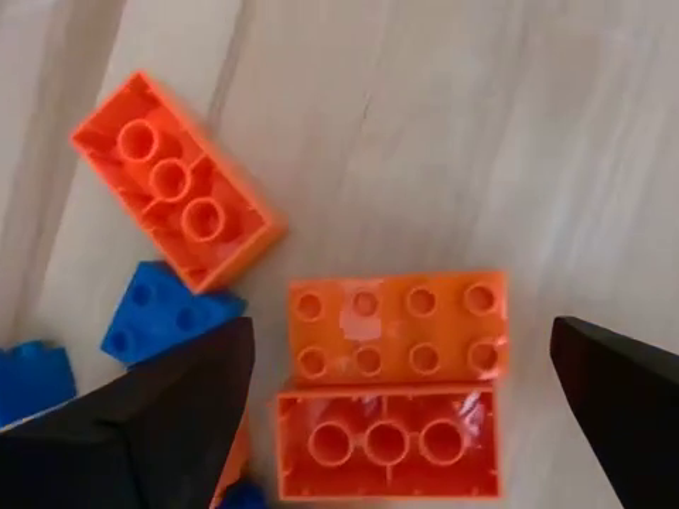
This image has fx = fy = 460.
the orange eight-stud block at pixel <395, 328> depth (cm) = 12.8
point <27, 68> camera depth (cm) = 17.2
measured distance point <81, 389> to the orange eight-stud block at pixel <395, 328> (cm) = 11.8
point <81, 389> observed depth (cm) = 16.8
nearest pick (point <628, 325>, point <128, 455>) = point <128, 455>
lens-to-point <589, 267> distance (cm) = 13.9
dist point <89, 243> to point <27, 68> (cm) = 6.8
